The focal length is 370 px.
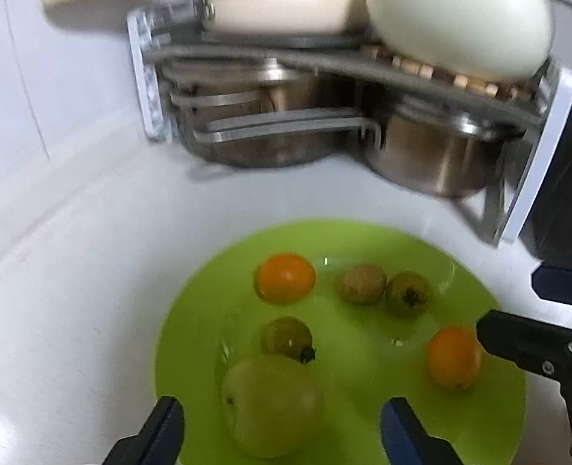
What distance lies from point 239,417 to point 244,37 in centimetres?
30.5

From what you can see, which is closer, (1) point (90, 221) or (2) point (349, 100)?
(1) point (90, 221)

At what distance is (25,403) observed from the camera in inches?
7.00

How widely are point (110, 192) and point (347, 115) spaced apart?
24.5 centimetres

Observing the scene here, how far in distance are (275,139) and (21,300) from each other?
0.27 m

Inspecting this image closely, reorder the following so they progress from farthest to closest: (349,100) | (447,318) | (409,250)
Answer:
(349,100) → (409,250) → (447,318)

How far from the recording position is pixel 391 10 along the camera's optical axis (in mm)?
231

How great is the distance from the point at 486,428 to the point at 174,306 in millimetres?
196

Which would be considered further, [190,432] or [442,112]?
[442,112]

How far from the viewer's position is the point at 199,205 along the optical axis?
1.087ft

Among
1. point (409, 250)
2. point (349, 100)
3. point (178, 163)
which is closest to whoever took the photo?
point (409, 250)

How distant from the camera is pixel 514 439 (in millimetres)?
148

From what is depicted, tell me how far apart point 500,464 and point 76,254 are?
34.2 centimetres

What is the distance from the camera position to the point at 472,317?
21.8 cm

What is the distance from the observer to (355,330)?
222 mm

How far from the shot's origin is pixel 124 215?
323 millimetres

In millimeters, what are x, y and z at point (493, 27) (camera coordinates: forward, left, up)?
(198, -137, 148)

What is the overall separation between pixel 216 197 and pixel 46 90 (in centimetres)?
21.1

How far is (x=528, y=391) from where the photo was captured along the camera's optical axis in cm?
18.9

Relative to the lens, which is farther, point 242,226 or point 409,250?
point 242,226

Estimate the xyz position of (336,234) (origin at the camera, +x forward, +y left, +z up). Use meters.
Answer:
(0.272, -0.037, -0.001)

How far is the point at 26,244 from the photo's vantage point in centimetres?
29.9

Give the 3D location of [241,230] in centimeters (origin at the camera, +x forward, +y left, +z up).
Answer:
(30.3, 3.6, 0.2)
